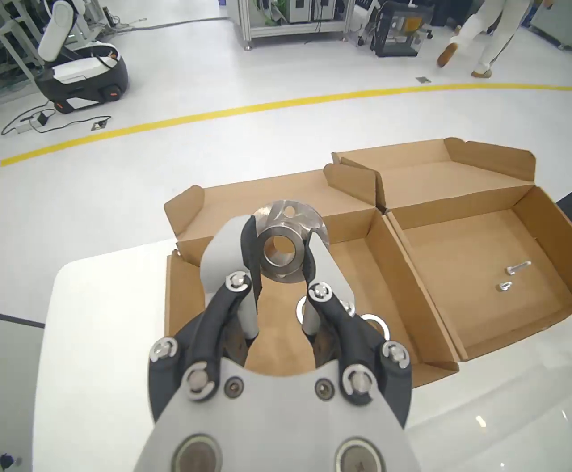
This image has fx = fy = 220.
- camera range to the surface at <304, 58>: 2.1 meters
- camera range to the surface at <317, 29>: 2.2 meters
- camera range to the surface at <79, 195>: 1.3 meters
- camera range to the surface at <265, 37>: 2.4 meters
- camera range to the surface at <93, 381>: 0.3 meters
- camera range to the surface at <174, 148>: 1.5 meters
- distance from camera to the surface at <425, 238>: 0.4 meters
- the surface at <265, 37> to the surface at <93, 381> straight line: 3.3 meters
